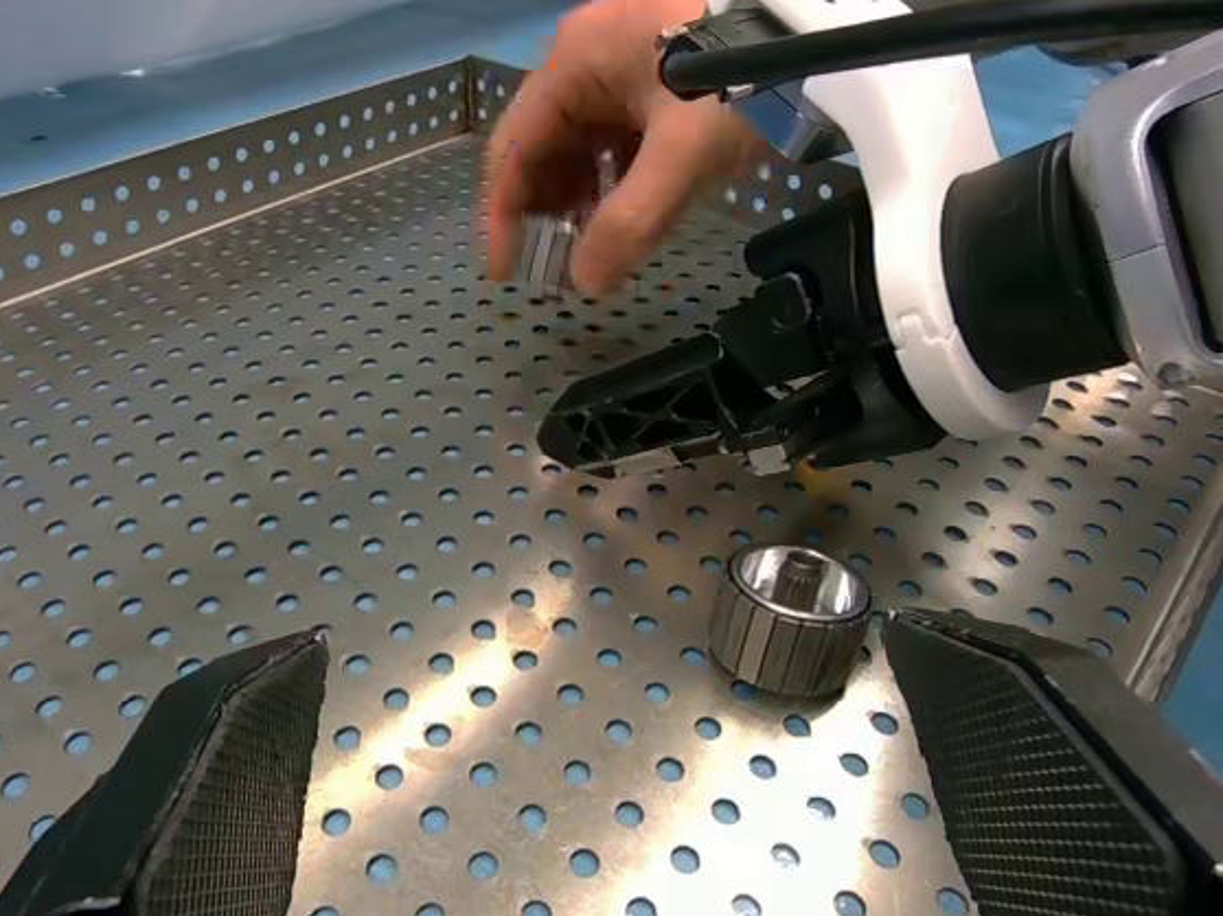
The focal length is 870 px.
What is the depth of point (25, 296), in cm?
34.2
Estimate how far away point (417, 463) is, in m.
0.273
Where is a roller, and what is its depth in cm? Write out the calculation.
Location: (792, 616)
Endpoints: (718, 594), (859, 648)
Apparent size = √((859 − 718)² + (648 − 594)²) = 151 px
True size ≈ 3.5 cm
Depth = focal length × true size / apparent size = 870 × 3.5 / 151 = 20.2 cm
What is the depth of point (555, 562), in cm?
24.4
